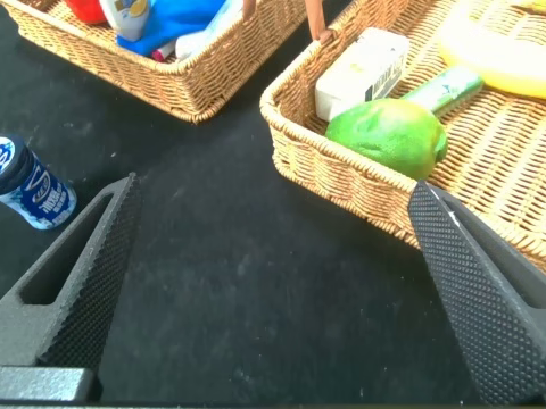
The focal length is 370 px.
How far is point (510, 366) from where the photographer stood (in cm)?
7.8

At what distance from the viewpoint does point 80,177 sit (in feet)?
1.158

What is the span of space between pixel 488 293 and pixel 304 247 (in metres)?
0.198

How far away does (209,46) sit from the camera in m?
0.321

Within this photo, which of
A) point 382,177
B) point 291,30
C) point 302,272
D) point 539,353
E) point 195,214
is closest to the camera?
point 539,353

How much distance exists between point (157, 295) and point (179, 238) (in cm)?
4.9

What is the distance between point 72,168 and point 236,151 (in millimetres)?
172

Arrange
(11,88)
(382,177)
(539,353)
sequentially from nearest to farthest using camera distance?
(539,353) → (382,177) → (11,88)

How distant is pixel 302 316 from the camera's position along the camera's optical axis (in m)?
0.256

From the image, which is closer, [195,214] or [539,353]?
[539,353]

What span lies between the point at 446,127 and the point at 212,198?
0.202 metres

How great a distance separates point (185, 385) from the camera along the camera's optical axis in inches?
9.56

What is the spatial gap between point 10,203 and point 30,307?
27.0 centimetres

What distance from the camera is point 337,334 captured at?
24.7cm

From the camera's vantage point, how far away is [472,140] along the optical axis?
303 millimetres

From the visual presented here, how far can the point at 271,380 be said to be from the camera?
240 millimetres

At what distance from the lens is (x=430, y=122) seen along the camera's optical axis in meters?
0.244

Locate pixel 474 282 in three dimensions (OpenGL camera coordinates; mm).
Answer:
(48, -19, -91)

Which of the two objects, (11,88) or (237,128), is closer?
(237,128)

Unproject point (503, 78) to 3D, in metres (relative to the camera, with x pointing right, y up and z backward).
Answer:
(0.181, 0.099, -0.303)

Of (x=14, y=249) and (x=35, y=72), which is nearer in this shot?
(x=14, y=249)

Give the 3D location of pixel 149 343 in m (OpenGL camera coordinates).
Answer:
(-0.090, -0.101, -0.260)

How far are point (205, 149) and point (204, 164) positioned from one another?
1.7cm
